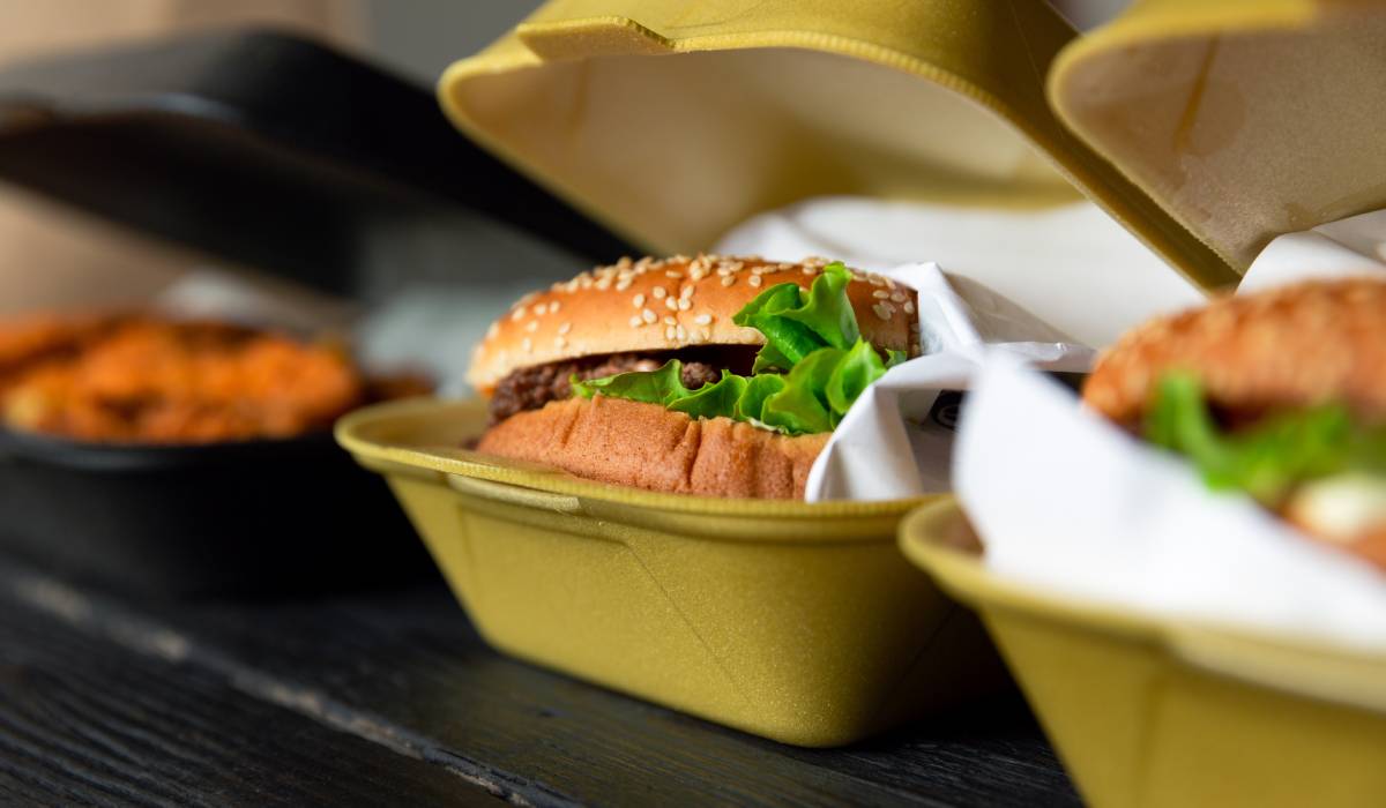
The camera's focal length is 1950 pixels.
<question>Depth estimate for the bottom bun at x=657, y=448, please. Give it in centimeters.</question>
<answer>roughly 46.9 cm</answer>
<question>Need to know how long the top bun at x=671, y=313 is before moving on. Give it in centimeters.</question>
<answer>roughly 10.9 cm</answer>
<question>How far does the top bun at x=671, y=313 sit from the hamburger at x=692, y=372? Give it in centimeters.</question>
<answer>roughly 1.6 cm</answer>
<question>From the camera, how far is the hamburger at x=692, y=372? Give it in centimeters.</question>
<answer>roughly 49.1 cm</answer>
